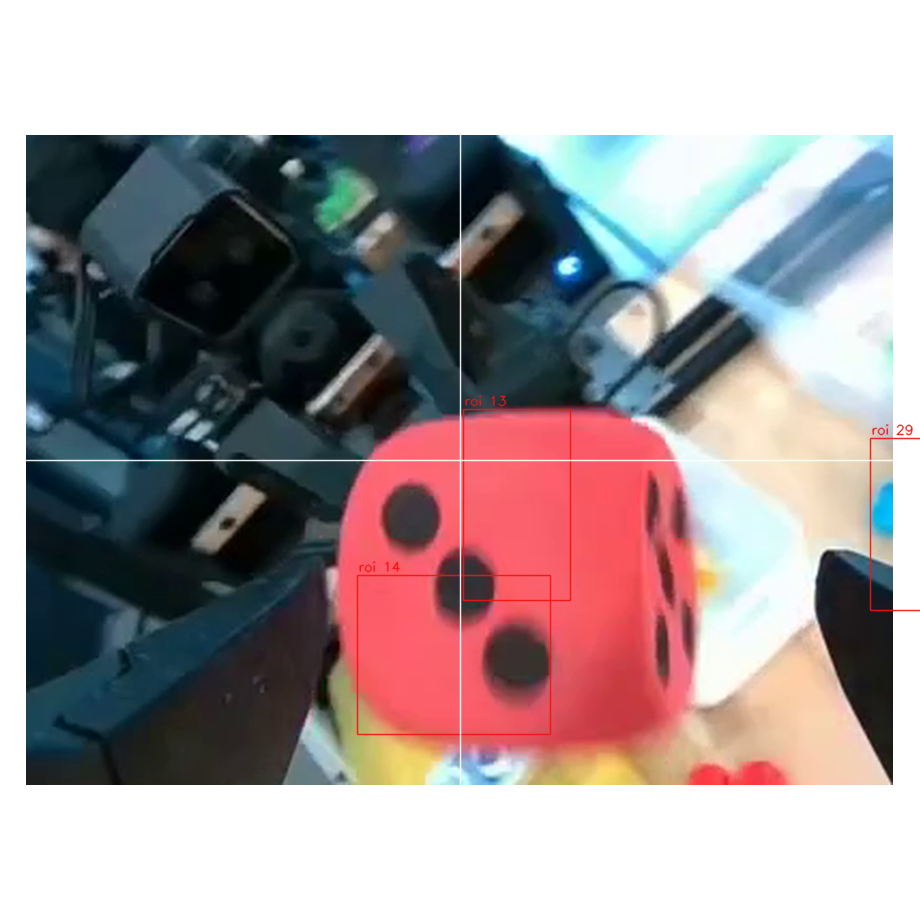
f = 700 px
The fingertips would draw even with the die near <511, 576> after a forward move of 0.041 meters.
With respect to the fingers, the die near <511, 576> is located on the left.
